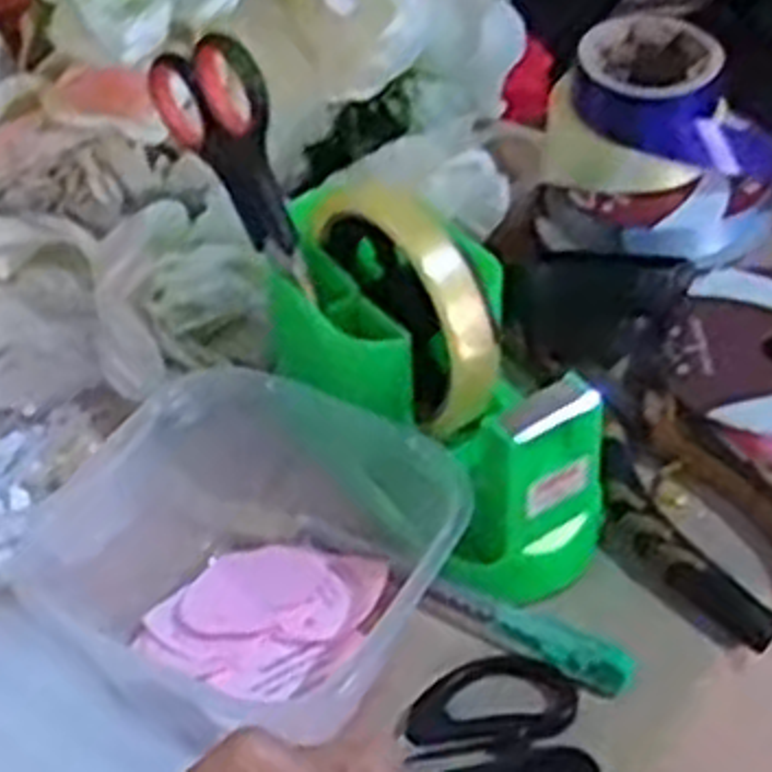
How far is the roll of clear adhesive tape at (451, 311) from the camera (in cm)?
49.2
